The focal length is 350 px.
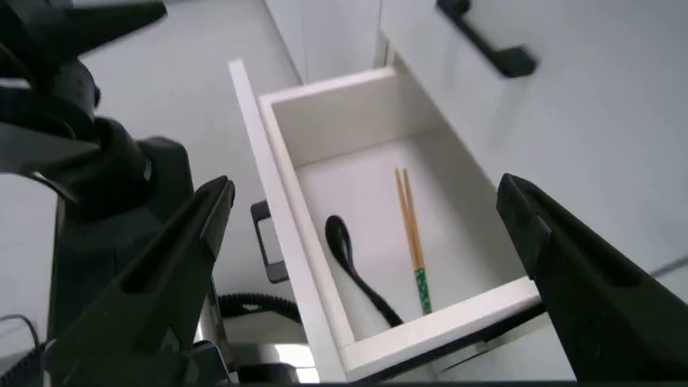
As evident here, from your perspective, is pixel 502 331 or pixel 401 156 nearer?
pixel 502 331

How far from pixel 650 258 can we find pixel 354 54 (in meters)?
0.453

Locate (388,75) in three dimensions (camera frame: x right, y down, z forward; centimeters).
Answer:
(5.9, -14.9, 44.2)

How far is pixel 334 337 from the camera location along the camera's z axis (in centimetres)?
25.8

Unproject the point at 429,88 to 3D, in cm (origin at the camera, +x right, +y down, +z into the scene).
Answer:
(8.8, -10.6, 35.5)

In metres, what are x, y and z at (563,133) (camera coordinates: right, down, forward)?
(0.137, -0.037, 0.216)

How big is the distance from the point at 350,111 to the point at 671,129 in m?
0.355

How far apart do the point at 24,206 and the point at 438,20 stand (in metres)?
1.236

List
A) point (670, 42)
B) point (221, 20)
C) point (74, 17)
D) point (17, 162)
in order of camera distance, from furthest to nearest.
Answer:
1. point (221, 20)
2. point (17, 162)
3. point (74, 17)
4. point (670, 42)

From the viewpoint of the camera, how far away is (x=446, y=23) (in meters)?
0.295

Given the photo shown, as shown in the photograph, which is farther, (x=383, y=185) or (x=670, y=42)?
(x=383, y=185)

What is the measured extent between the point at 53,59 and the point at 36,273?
3.315ft

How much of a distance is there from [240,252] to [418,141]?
0.673 meters

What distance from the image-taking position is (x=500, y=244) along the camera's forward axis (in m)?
0.430

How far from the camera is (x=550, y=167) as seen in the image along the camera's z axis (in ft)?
0.770

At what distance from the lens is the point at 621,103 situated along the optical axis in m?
0.176

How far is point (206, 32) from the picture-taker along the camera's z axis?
125.4 cm

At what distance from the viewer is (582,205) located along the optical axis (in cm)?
22.0

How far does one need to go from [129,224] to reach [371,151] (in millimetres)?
323

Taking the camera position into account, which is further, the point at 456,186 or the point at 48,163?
the point at 456,186

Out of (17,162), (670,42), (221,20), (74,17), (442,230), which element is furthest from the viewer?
(221,20)

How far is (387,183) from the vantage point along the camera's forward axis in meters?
0.493

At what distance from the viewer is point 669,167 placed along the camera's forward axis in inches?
6.49
